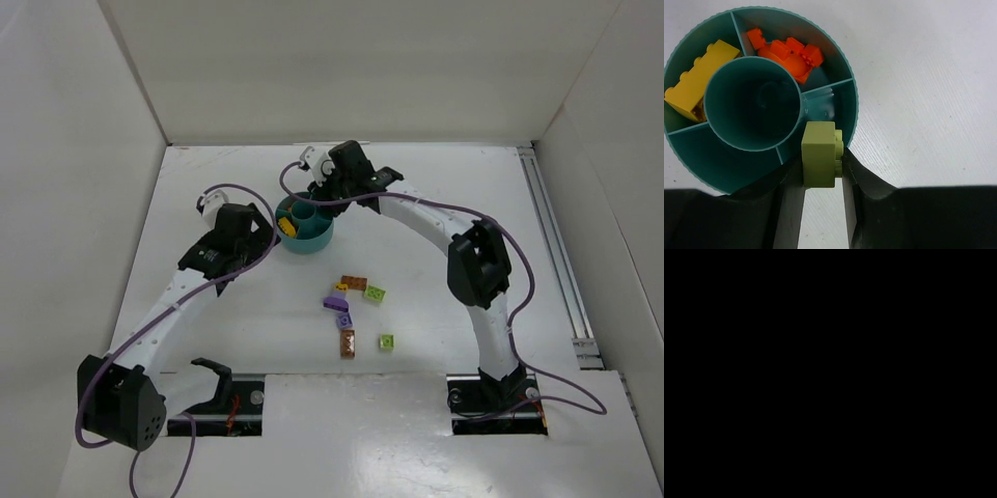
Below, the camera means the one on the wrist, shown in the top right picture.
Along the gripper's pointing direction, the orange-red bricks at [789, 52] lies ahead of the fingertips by 9 cm.
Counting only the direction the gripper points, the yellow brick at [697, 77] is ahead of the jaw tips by 4 cm.
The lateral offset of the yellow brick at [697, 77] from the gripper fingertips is 9 cm left.
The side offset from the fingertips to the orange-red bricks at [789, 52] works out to 3 cm left.
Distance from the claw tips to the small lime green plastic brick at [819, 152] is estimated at 3 cm.
